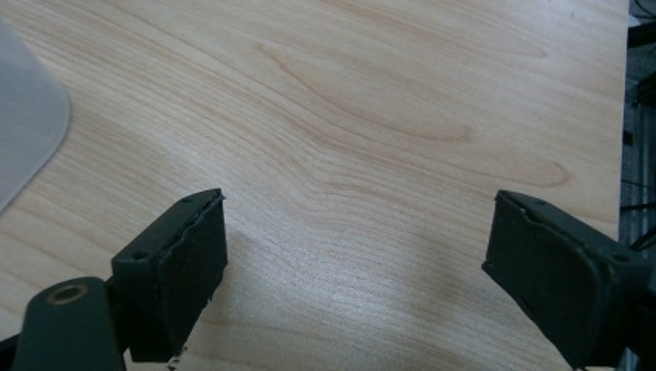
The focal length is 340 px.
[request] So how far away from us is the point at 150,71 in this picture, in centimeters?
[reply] 13.8 cm.
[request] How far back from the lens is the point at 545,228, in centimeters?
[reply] 7.4 cm.
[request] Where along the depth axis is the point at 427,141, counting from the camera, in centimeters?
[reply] 13.7 cm.
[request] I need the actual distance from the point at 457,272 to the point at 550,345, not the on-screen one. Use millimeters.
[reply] 37 mm.
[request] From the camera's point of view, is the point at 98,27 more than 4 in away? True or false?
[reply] True.
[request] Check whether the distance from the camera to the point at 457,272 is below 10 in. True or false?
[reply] True.
